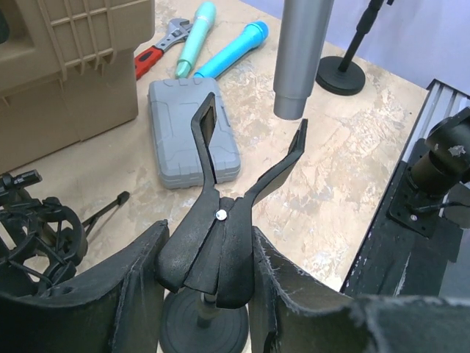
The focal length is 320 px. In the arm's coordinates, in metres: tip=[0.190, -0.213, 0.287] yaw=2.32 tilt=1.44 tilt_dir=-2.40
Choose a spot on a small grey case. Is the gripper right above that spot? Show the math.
Small grey case: at (175, 95)
Going straight down, the gripper lands at: (208, 231)
Gap right in the picture ~ -0.054 m
Gap up in the picture ~ 0.340 m
Picture right, in the arm's axes = (cos(yaw), sin(yaw)) = (cos(2.32), sin(2.32)) = (-0.681, 0.732)
Picture up, in the arm's axes = (-sin(yaw), cos(yaw)) = (-0.732, -0.681)
Move = gap right * picture right + gap up * picture up = -0.054 * (-0.681, 0.732) + 0.340 * (-0.732, -0.681) = (-0.212, -0.271) m
New position = tip + move = (0.190, -0.213) + (-0.212, -0.271) = (-0.022, -0.484) m
Distance to move = sqrt((-0.212)**2 + (-0.271)**2) = 0.344 m
Lined up (within 0.02 m)? 0.344 >= 0.02, so no
